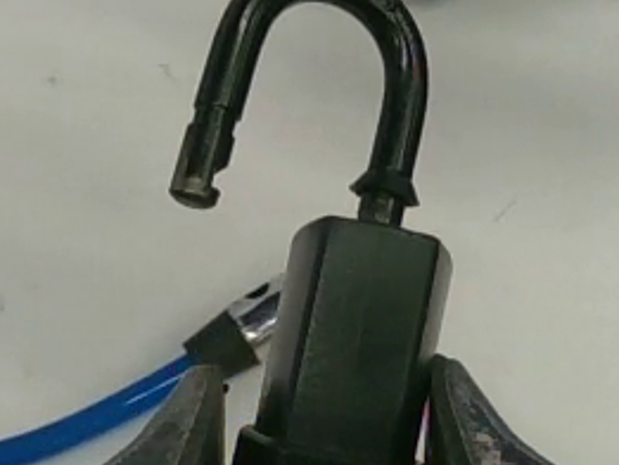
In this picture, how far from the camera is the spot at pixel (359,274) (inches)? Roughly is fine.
Roughly 5 inches.
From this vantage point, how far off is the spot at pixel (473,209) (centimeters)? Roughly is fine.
The spot at pixel (473,209) sits about 38 centimeters away.
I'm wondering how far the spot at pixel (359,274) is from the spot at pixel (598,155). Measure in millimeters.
Around 284 millimeters.
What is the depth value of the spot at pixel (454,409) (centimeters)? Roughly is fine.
It's about 12 centimeters away.
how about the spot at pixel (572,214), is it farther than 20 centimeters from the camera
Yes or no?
yes
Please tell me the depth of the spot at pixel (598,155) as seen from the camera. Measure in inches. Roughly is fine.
I'd estimate 15 inches.
